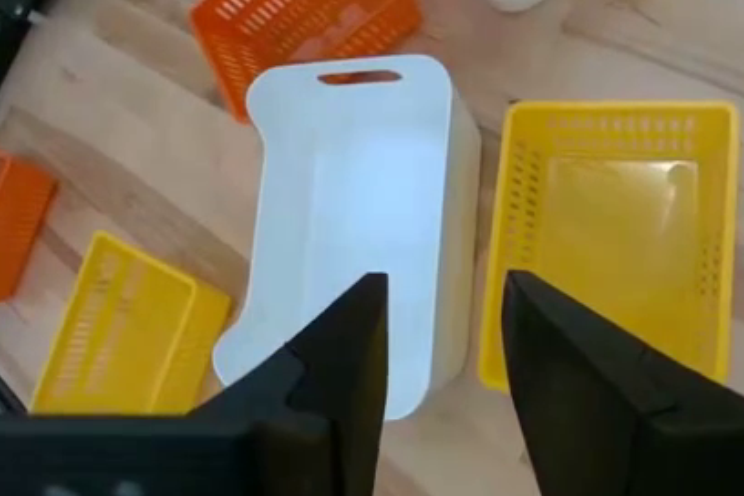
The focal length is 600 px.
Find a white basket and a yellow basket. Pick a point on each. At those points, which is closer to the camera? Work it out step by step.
White basket: at (371, 144), depth: about 43.1 cm
Yellow basket: at (617, 168), depth: about 35.5 cm
Compare the depths: 35.5 < 43.1
Closer to the camera: yellow basket
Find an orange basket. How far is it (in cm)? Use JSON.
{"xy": [314, 2], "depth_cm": 46.4}
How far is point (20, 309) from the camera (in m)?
0.57
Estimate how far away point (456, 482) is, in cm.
36.3
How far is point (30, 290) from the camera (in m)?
0.57
